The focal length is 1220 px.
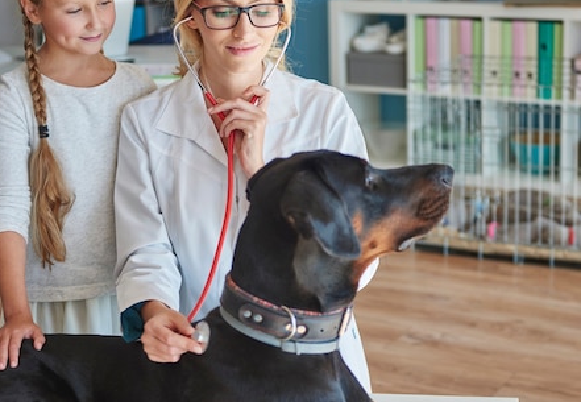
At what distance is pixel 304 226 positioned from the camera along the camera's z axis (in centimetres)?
125

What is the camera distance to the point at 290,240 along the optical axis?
51.4 inches

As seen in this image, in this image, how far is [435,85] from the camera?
4.81 m

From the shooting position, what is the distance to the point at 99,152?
1.90 metres

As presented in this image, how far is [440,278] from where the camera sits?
4073mm

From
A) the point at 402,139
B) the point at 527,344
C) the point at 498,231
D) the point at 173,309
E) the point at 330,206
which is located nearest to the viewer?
the point at 330,206

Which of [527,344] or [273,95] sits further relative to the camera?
[527,344]

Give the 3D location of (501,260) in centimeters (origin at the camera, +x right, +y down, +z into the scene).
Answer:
(74, 21, 424)

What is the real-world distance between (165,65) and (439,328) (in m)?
1.20

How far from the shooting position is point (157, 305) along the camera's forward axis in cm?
161

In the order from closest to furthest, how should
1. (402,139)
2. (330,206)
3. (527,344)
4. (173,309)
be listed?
(330,206)
(173,309)
(527,344)
(402,139)

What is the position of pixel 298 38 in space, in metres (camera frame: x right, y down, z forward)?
(0.04, -0.75, 5.62)

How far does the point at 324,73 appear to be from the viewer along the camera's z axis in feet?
18.5

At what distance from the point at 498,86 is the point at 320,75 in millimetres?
1199

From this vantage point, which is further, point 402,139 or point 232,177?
point 402,139

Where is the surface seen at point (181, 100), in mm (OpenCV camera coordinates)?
(-165, -151, 1836)

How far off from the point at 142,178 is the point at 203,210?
105mm

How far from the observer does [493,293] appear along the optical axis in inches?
154

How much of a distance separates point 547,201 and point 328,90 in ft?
9.36

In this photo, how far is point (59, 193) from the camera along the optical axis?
187cm

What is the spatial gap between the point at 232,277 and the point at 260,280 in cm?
5

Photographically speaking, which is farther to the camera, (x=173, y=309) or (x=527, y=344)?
(x=527, y=344)

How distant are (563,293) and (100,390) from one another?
2.67 meters
